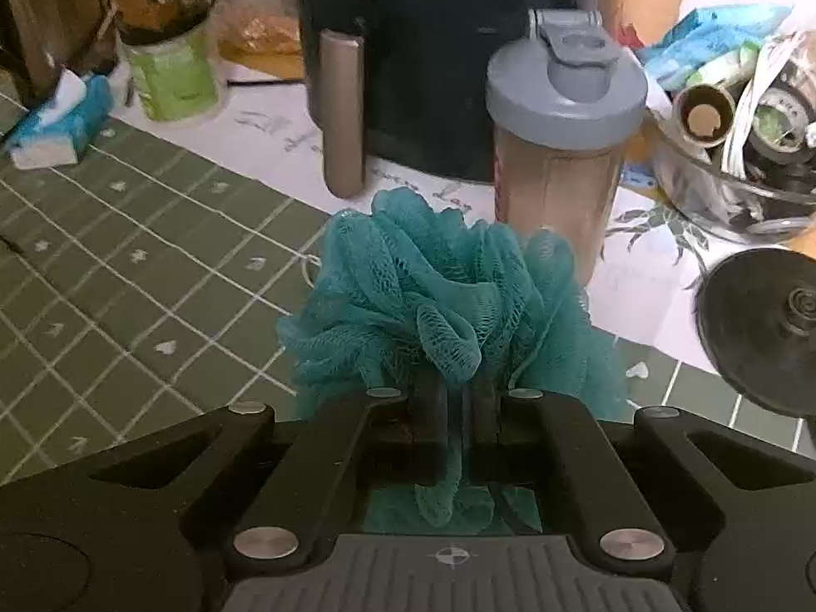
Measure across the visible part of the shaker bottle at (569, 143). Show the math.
Actual span ≈ 7.3 cm
Edge pixels: (493, 120), (622, 160)
Span in the image = sqrt((622 - 493)^2 + (160 - 120)^2) = 135 px
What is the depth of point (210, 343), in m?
0.389
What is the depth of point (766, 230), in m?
0.414
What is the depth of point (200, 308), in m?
0.411
